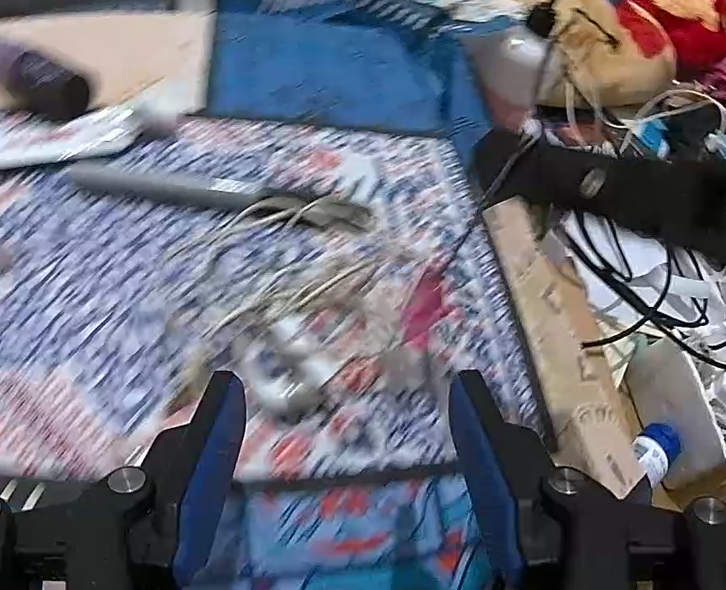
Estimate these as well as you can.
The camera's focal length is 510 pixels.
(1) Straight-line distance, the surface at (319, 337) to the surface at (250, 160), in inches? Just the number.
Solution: 3.5
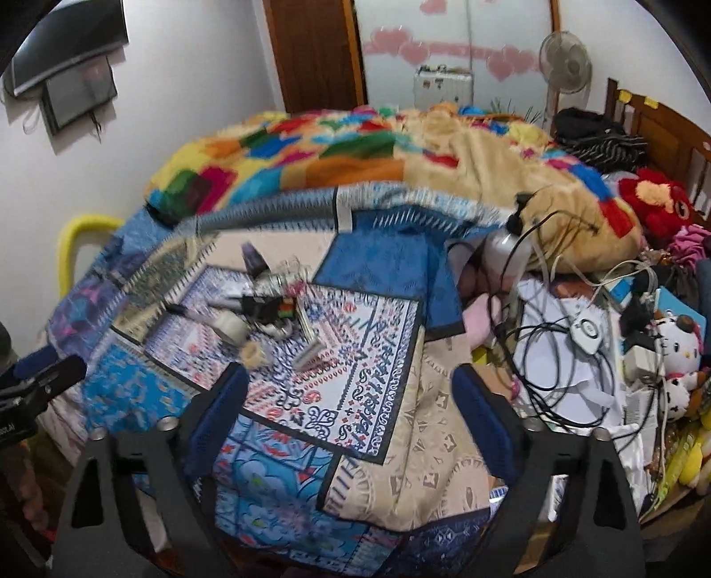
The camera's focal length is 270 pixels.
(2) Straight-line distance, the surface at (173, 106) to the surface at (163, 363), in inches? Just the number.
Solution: 66.1
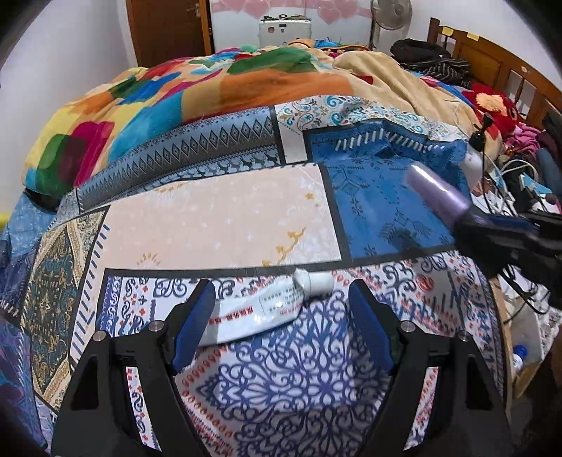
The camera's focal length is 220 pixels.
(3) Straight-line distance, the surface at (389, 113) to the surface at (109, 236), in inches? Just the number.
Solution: 13.7
